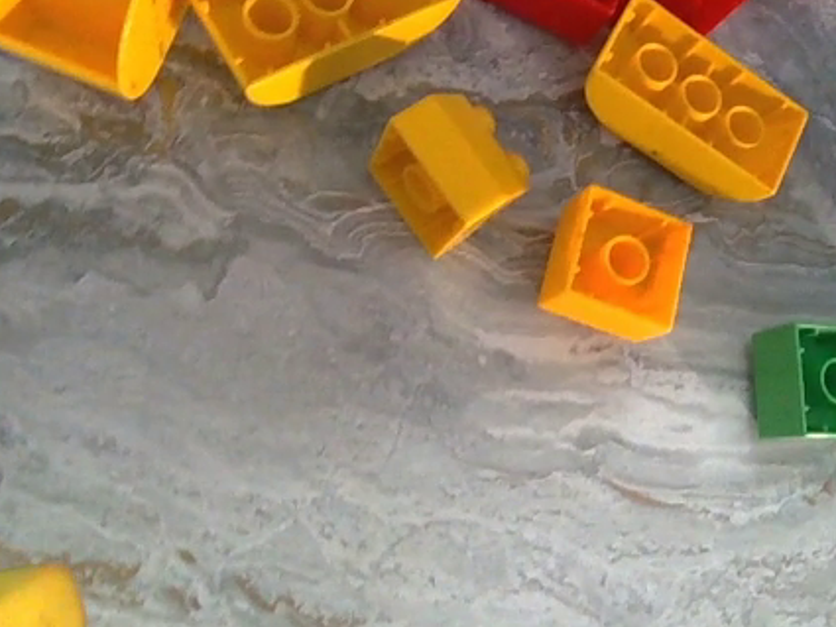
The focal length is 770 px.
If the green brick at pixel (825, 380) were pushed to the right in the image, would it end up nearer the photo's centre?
No
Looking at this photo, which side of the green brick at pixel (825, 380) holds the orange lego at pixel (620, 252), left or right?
Left
